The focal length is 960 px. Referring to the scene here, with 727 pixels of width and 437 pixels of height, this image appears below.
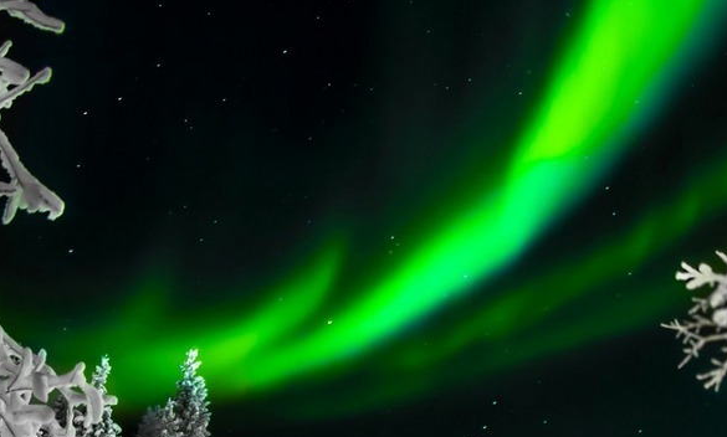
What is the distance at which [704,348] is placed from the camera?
517cm

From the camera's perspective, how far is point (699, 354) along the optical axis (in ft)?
17.6

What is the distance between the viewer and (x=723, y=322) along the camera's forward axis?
15.0 feet

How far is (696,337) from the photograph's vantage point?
5.11 m

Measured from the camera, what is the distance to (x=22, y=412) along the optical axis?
5081 mm

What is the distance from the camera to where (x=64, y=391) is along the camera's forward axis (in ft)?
18.1

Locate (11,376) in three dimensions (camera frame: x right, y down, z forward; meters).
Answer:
(-1.88, 0.85, 5.34)

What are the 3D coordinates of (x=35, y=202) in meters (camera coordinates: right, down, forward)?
(-1.82, -0.08, 5.55)

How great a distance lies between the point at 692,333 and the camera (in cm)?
525

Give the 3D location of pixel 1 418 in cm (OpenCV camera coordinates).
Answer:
(-184, 103, 509)

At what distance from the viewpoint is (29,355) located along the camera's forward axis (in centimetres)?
521

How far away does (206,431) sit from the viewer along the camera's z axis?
158ft
